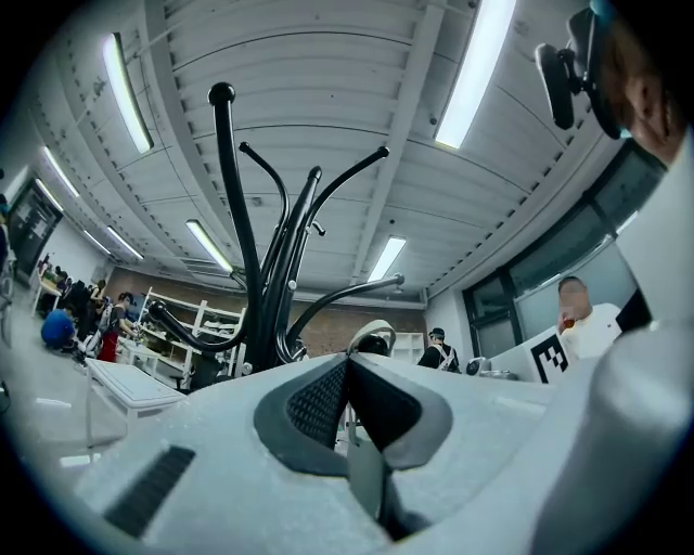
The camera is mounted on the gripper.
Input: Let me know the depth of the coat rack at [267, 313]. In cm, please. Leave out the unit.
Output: 16.3
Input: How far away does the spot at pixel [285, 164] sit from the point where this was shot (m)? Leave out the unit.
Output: 1.345
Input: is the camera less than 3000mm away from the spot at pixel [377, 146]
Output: Yes
